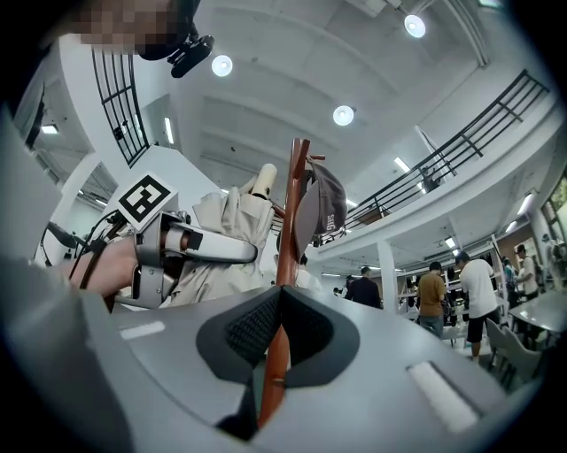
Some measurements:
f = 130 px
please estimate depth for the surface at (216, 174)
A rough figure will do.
Around 568 centimetres.

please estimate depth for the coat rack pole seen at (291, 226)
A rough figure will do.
Around 24 centimetres.

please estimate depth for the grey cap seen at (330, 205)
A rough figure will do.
Around 26 centimetres.

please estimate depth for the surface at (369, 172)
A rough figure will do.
Around 416 centimetres.

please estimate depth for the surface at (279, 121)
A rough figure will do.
Around 360 centimetres.

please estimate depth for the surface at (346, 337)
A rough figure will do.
Around 4 centimetres.

